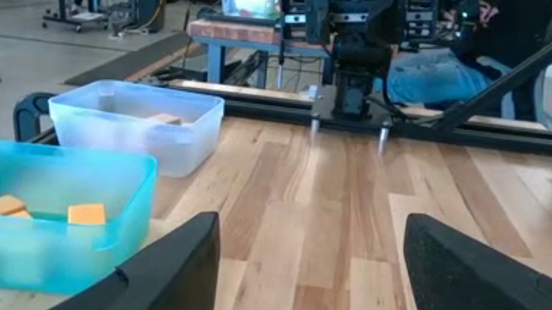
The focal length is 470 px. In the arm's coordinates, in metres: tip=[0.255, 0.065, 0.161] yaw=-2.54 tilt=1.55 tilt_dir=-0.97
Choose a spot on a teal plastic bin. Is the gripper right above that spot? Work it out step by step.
Teal plastic bin: at (42, 254)
Spot straight below the gripper: below the picture
Gap right in the picture ≈ -0.168 m
Gap up in the picture ≈ 0.182 m
Picture right, in the arm's axes = (cos(yaw), sin(yaw)) = (cos(-2.54), sin(-2.54)) = (-0.824, -0.566)
Picture up, in the arm's axes = (-sin(yaw), cos(yaw)) = (0.566, -0.824)
Move = gap right × picture right + gap up × picture up = -0.168 × (-0.824, -0.566) + 0.182 × (0.566, -0.824) = (0.241, -0.055) m
Target = tip + move = (0.255, 0.065) + (0.241, -0.055) = (0.496, 0.010) m
Length of the move = √(0.241² + (-0.055)²) = 0.247 m
Lined up (within 0.02 m)? 0.247 ≥ 0.02, so no
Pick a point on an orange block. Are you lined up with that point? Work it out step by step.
Orange block: at (81, 211)
Spot straight below the gripper: below the picture
Gap right in the picture ≈ -0.170 m
Gap up in the picture ≈ 0.256 m
Picture right, in the arm's axes = (cos(yaw), sin(yaw)) = (cos(-2.54), sin(-2.54)) = (-0.824, -0.566)
Picture up, in the arm's axes = (-sin(yaw), cos(yaw)) = (0.566, -0.824)
Move = gap right × picture right + gap up × picture up = -0.170 × (-0.824, -0.566) + 0.256 × (0.566, -0.824) = (0.285, -0.115) m
Target = tip + move = (0.255, 0.065) + (0.285, -0.115) = (0.540, -0.050) m
Length of the move = √(0.285² + (-0.115)²) = 0.307 m
Lined up (within 0.02 m)? 0.307 ≥ 0.02, so no
